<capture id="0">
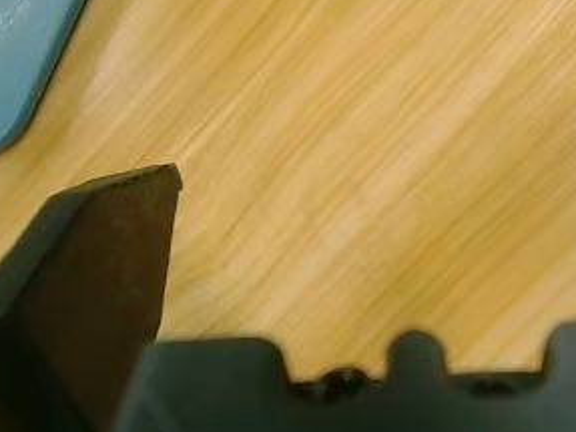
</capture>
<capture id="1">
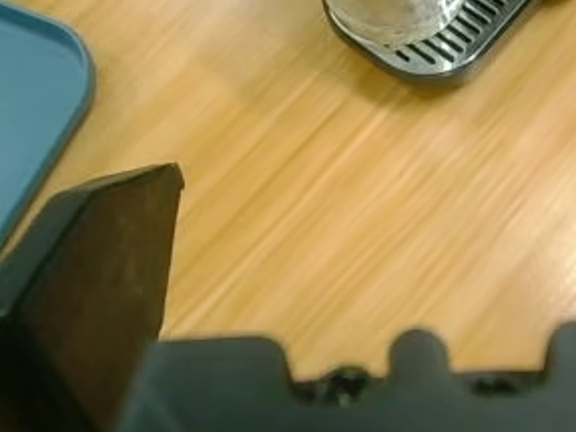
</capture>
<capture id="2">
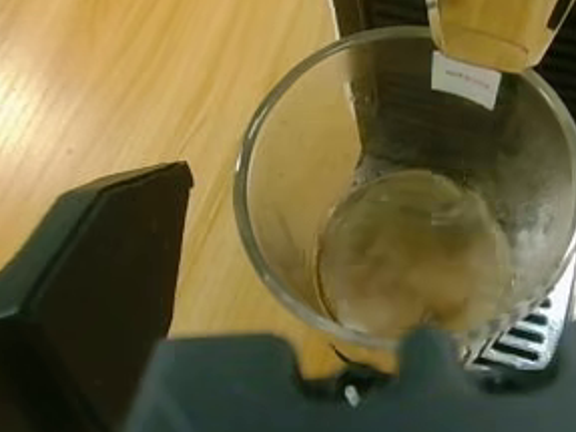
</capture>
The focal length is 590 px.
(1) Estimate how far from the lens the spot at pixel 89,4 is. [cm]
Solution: 29.9
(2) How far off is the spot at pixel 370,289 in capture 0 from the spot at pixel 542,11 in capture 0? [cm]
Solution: 15.1
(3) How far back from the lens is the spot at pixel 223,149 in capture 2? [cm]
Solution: 25.5
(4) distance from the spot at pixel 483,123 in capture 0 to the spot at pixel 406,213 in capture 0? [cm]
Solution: 5.4
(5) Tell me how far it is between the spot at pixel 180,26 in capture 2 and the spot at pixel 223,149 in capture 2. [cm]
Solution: 6.9
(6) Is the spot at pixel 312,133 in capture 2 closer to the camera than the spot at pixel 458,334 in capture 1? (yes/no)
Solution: yes
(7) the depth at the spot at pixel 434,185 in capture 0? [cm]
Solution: 26.7
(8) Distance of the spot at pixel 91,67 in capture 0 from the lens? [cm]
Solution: 33.5
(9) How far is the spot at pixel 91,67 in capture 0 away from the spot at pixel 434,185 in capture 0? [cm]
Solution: 19.0
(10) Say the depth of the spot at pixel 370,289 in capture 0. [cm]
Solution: 27.6
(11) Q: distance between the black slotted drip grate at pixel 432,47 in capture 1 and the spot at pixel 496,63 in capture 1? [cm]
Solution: 4.0
